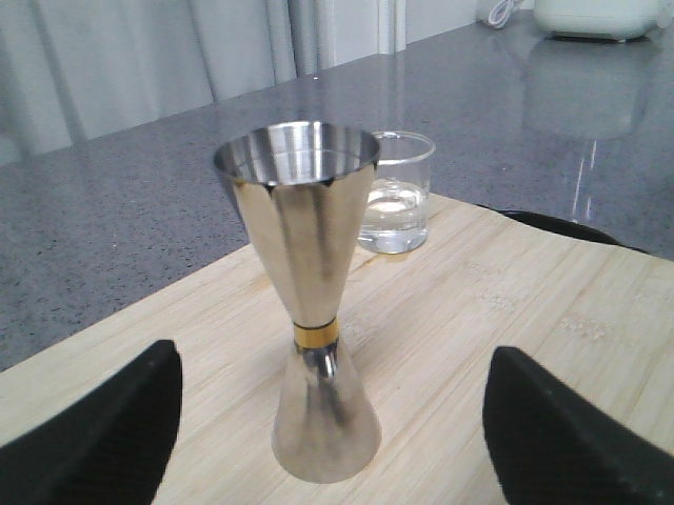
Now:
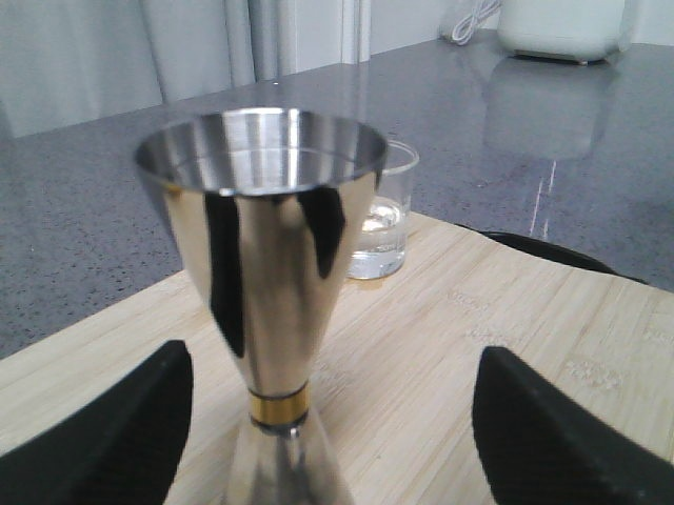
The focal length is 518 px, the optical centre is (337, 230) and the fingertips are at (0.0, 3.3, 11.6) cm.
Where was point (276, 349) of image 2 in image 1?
[310, 293]
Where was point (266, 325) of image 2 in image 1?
[303, 276]
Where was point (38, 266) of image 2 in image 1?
[121, 249]
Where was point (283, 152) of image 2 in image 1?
[311, 152]
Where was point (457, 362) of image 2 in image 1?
[467, 318]
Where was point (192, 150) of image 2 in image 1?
[248, 154]
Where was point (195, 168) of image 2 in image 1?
[251, 167]
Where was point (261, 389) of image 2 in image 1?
[302, 322]
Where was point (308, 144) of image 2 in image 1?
[327, 146]
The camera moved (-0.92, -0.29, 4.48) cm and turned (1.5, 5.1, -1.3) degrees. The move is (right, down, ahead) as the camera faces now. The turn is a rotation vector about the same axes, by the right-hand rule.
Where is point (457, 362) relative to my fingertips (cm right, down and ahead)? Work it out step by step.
In image 1: (467, 318)
Lens distortion: small
With the camera's turn undone = (467, 318) rotated by (-1.5, -5.1, 1.3) degrees = (417, 333)
Shift in x = 417 - 457 = -40 px
Pixels from centre = 417 - 337 = 80 px
Depth = (focal length * move right - pixels from centre * move ahead) / shift = (518 * (-0.92) - 80 * 4.48) / (-40) = (-476.56 - 358.4) / (-40) = -834.96 / (-40) = 20.9 cm
Right of the camera = (x - centre x) * depth / focal length = (457 - 337) * 20.9 / 518 = 4.8 cm
Down from the camera = (y - centre y) * depth / focal length = (362 - 230) * 20.9 / 518 = 5.3 cm
From the fingertips = (right, down, depth) - fingertips = (4.8, 5.3, 20.9) - (0.0, 3.3, 11.6) = (4.8, 2.0, 9.3) cm
Between the fingers? no
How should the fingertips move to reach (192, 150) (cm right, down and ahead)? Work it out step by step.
In image 1: (248, 154)
Lens distortion: small, but there's too little parallax to triangulate reliably
Estimated depth ~ 10.6 cm
Right of the camera = (x - centre x) * depth / focal length = (192 - 337) * 10.6 / 518 = -3.0 cm
Down from the camera = (y - centre y) * depth / focal length = (150 - 230) * 10.6 / 518 = -1.6 cm
From the fingertips = (right, down, depth) - fingertips = (-3.0, -1.6, 10.6) - (0.0, 3.3, 11.6) = (-3.0, -4.9, -1.0) cm
Between the fingers? no
